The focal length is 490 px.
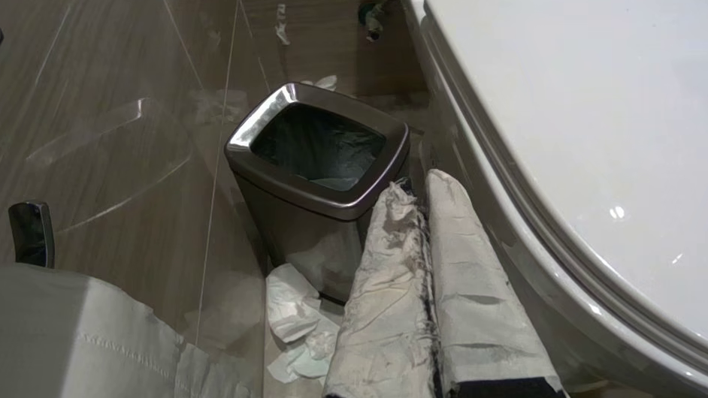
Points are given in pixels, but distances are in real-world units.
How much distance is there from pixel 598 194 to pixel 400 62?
74.3 centimetres

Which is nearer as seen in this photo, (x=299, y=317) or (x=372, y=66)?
(x=299, y=317)

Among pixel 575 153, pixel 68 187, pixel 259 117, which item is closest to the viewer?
pixel 68 187

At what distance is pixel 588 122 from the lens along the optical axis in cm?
42.6

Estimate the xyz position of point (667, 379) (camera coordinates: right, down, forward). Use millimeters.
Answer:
(229, 132, 342)

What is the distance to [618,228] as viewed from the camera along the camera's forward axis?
36.5 cm

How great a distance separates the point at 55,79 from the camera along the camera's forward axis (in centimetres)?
33.3

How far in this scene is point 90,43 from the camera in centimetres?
37.9

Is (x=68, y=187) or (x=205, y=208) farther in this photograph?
(x=205, y=208)

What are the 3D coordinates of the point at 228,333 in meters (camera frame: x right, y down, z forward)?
(-0.162, 0.175, 0.633)

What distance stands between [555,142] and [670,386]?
0.210m

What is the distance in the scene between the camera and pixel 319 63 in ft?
3.471

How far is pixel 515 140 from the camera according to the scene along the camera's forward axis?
16.53 inches

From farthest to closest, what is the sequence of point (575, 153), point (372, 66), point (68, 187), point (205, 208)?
point (372, 66), point (205, 208), point (575, 153), point (68, 187)

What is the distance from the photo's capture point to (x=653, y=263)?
34.8 cm

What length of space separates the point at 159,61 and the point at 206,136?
0.143m

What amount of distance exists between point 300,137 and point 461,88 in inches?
12.60

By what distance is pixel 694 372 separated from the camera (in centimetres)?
32.7

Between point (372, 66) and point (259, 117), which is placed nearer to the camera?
point (259, 117)

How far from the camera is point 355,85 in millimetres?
1111

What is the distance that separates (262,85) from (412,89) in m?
0.330

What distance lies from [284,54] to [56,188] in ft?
2.526

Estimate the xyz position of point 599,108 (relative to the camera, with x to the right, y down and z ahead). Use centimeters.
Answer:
(21.9, -8.1, 43.5)
